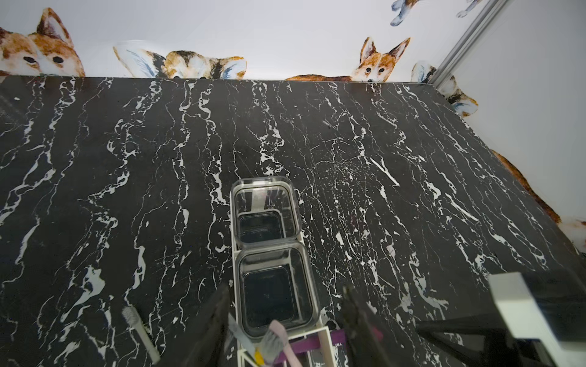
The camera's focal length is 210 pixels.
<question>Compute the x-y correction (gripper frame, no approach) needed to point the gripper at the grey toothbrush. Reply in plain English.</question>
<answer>The end effector points straight at the grey toothbrush after shifting 7.3 inches left and 6.0 inches down.</answer>
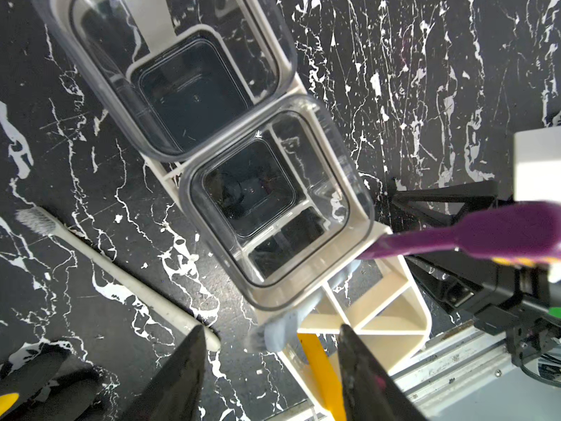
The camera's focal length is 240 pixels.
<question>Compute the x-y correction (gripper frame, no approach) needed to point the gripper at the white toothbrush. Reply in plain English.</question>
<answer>The end effector points straight at the white toothbrush after shifting 6.4 inches left and 0.0 inches up.</answer>
